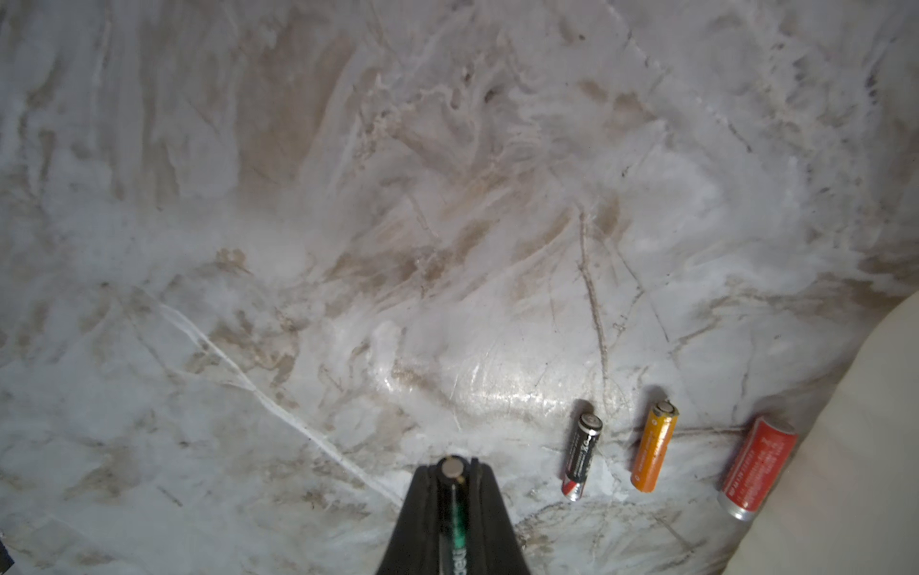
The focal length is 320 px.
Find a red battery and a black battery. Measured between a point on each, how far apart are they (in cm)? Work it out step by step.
Red battery: pixel (756, 468), depth ~ 14.5 cm
Black battery: pixel (580, 455), depth ~ 15.0 cm
Offset in the image plane ~ 7.8 cm
Depth offset = 15.0 - 14.5 = 0.5 cm
Distance = sqrt(offset in the image plane**2 + depth offset**2) = sqrt(7.8**2 + 0.5**2) = 7.8 cm
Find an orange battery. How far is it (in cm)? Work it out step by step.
Location: (654, 446)
Opposite edges: (639, 490), (668, 400)
Span in pixels = sqrt((668 - 639)**2 + (490 - 400)**2) = 95 px
Actual span ~ 4.5 cm
Distance from the camera = focal length * actual span / span in pixels = 320 * 4.5 / 95 = 15.2 cm
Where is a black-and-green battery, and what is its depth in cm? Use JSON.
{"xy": [454, 517], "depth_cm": 8.1}
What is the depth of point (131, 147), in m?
0.121
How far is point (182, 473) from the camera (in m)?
0.178
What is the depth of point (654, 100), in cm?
10.8
